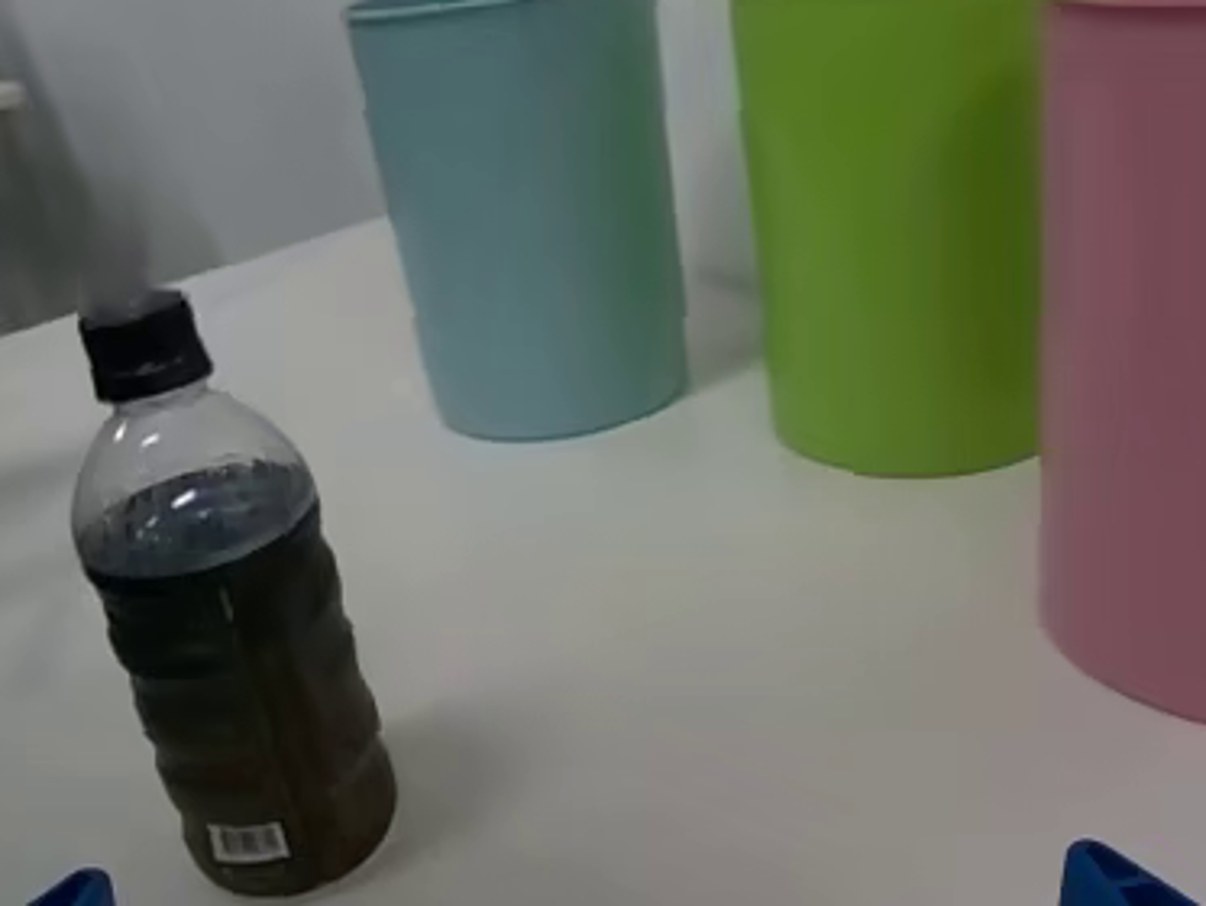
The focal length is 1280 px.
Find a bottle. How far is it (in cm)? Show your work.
Position in the image: (234, 645)
Edge pixels: (108, 633), (335, 557)
Apparent span = √((335 − 108)² + (633 − 557)²) = 239 px
True span ≈ 6.6 cm
Distance = focal length × true span / apparent span = 1280 × 6.6 / 239 = 35.3 cm
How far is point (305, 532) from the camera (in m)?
0.360
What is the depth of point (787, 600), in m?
0.509
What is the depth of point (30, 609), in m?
0.591
